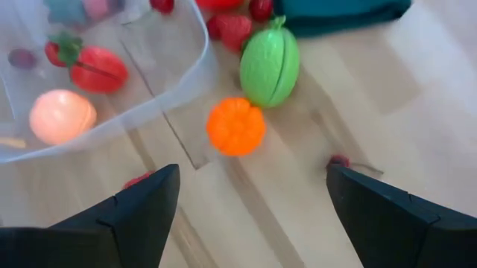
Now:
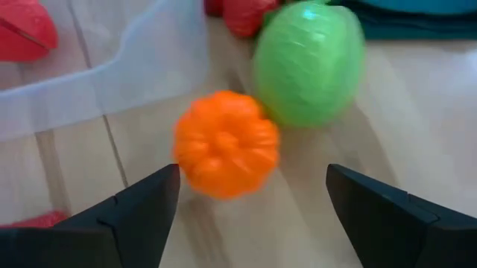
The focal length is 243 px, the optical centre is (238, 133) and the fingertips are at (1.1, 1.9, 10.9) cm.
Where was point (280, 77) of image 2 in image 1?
[257, 78]
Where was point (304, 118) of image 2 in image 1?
[274, 102]
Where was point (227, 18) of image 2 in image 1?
[224, 42]
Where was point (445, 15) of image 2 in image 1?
[358, 14]
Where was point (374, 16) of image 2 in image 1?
[312, 21]
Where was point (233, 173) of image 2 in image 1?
[244, 141]
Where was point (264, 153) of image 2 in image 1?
[258, 126]
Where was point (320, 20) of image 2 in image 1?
[272, 41]
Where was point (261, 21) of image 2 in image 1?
[244, 42]
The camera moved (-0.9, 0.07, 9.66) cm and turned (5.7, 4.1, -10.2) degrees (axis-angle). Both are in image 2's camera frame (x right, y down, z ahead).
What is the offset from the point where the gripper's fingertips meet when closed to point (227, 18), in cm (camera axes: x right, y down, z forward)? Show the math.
Match in image 1: (224, 42)
Lens distortion: small
With the camera's turn undone = (224, 42) rotated by (-5.7, -4.1, 10.2) degrees = (221, 66)
Shift in y = 66 - 18 = 48 px
Pixels from centre = 66 - 133 = -67 px
Depth = (focal length * move down - pixels from centre * move ahead) / shift = (243 * 0.07 - (-67) * 9.66) / 48 = (17.01 - (-647.22)) / 48 = 664.23 / 48 = 13.8 cm
Right of the camera = (x - centre x) * depth / focal length = (227 - 238) * 13.8 / 243 = -0.6 cm
Down from the camera = (y - centre y) * depth / focal length = (18 - 133) * 13.8 / 243 = -6.5 cm
Offset = (right, down, depth) - fingertips = (-0.6, -6.5, 13.8) - (1.1, 1.9, 10.9) = (-1.7, -8.4, 2.9) cm
If I closed now, would that point be between the fingertips? no
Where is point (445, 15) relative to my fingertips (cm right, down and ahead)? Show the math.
Match in image 1: (358, 14)
Lens distortion: small
With the camera's turn undone = (358, 14) rotated by (-5.7, -4.1, 10.2) degrees = (349, 66)
Shift in x = 349 - 445 = -96 px
Pixels from centre = 349 - 238 = 111 px
Depth = (focal length * move right - pixels from centre * move ahead) / shift = (243 * (-0.9) - 111 * 9.66) / (-96) = (-218.7 - 1072.26) / (-96) = -1290.96 / (-96) = 13.4 cm
Right of the camera ≈ 11.6 cm
Down from the camera ≈ -6.6 cm
Offset = (right, down, depth) - fingertips = (11.6, -6.6, 13.4) - (1.1, 1.9, 10.9) = (10.5, -8.5, 2.5) cm
If I closed now, would that point be between the fingertips? no
